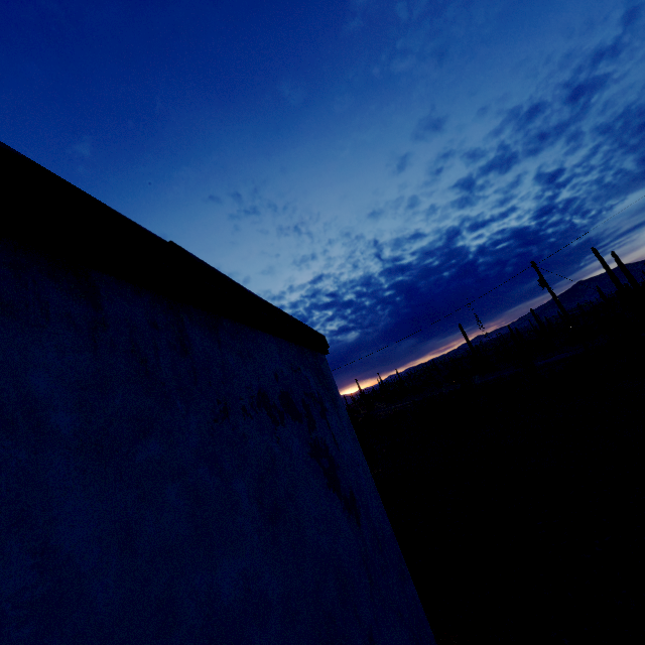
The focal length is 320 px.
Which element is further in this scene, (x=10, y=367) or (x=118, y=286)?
(x=118, y=286)

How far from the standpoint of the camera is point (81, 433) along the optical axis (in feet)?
2.91

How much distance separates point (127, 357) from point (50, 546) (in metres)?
0.58

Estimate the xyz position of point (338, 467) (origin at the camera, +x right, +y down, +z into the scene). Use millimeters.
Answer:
(141, 1302, 2902)

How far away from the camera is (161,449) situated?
3.68 feet

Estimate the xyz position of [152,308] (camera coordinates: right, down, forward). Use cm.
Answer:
(-74, -6, 140)

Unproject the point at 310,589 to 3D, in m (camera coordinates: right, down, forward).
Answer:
(-0.06, 1.35, 1.64)

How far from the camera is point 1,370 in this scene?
2.53 ft

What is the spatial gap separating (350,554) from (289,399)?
1173mm

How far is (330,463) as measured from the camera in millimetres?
2740

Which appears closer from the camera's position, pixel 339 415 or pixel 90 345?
pixel 90 345

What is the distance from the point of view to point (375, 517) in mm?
3365

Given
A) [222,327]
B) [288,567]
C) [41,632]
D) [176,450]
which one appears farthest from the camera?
[222,327]

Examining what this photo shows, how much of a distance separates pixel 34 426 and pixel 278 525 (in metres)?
1.22

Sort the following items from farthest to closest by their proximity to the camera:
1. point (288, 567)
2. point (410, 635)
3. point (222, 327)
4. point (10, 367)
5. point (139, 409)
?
point (410, 635) > point (222, 327) > point (288, 567) > point (139, 409) > point (10, 367)

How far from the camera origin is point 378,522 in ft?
11.1

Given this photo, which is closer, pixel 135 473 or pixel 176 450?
pixel 135 473

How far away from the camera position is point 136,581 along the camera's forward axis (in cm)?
86

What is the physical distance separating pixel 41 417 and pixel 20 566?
1.03 ft

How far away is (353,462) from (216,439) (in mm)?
2402

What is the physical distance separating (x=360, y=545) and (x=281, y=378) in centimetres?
149

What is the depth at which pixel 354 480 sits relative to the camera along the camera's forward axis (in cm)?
321

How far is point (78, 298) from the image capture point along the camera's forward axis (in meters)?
1.06
